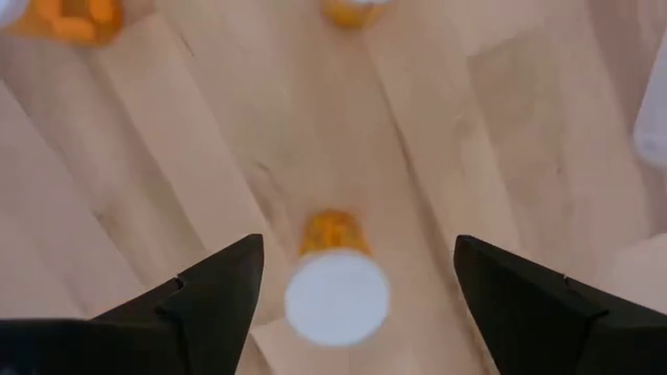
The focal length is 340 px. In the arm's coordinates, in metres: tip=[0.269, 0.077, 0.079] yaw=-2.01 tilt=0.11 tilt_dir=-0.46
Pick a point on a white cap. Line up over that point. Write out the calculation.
White cap: at (337, 295)
Spot straight below the gripper: (348, 182)
Gap right in the image ~ -0.008 m
Gap up in the image ~ -0.037 m
Image right, in the arm's axes = (cos(yaw), sin(yaw)) = (cos(-2.01), sin(-2.01)) = (-0.425, -0.905)
Image up, in the arm's axes = (-sin(yaw), cos(yaw)) = (0.905, -0.425)
Move = gap right * image right + gap up * image up = -0.008 * (-0.425, -0.905) + (-0.037) * (0.905, -0.425) = (-0.030, 0.023) m
New position = tip + move = (0.269, 0.077) + (-0.030, 0.023) = (0.239, 0.100) m
Length of the move = sqrt((-0.030)**2 + 0.023**2) = 0.038 m
Lined up before moving (within 0.02 m)? 0.038 >= 0.02, so no
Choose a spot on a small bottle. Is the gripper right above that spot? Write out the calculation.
Small bottle: at (344, 16)
Spot straight below the gripper: (348, 182)
Gap right in the image ~ -0.004 m
Gap up in the image ~ 0.090 m
Image right, in the arm's axes = (cos(yaw), sin(yaw)) = (cos(-2.01), sin(-2.01)) = (-0.425, -0.905)
Image up, in the arm's axes = (-sin(yaw), cos(yaw)) = (0.905, -0.425)
Move = gap right * image right + gap up * image up = -0.004 * (-0.425, -0.905) + 0.090 * (0.905, -0.425) = (0.083, -0.035) m
New position = tip + move = (0.269, 0.077) + (0.083, -0.035) = (0.352, 0.042) m
Length of the move = sqrt(0.083**2 + (-0.035)**2) = 0.090 m
Lined up (within 0.02 m)? 0.090 >= 0.02, so no
